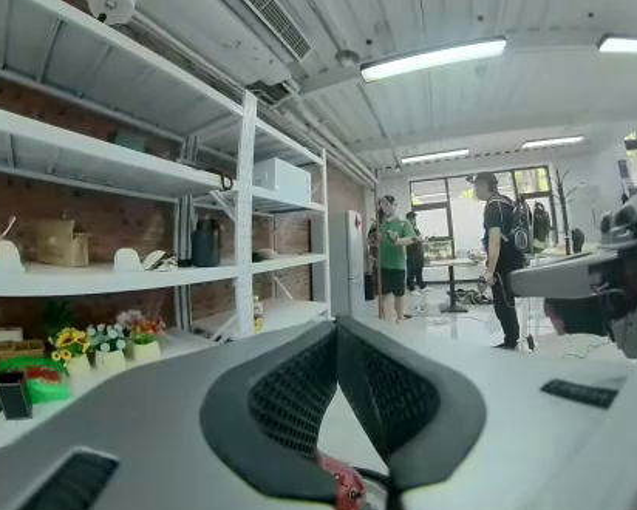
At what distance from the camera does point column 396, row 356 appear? Looks like 71 millimeters.
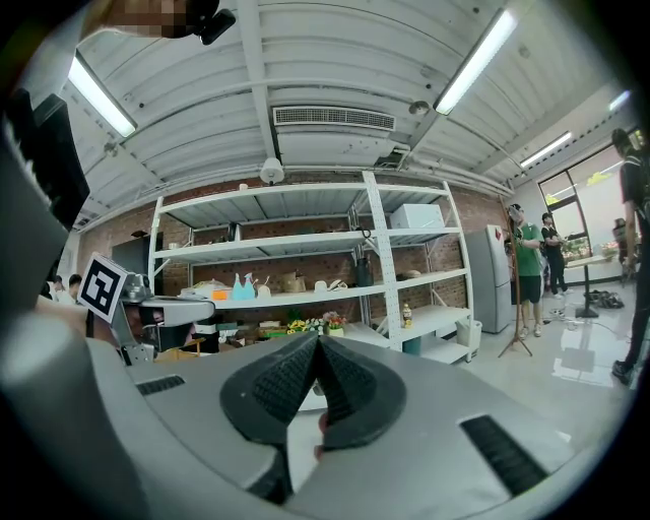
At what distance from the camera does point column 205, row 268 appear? Looks like 1547 millimeters.
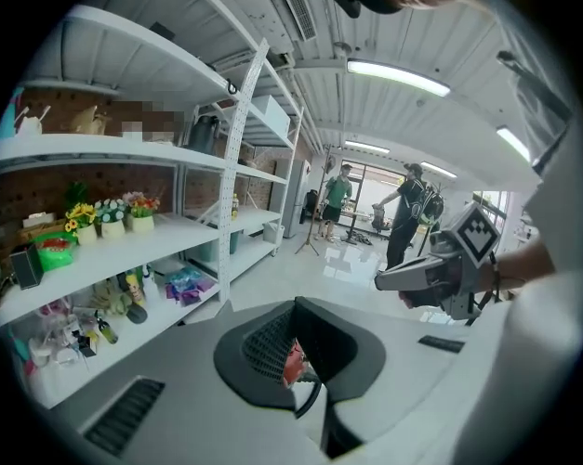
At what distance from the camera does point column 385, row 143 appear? Looks like 3175 millimeters.
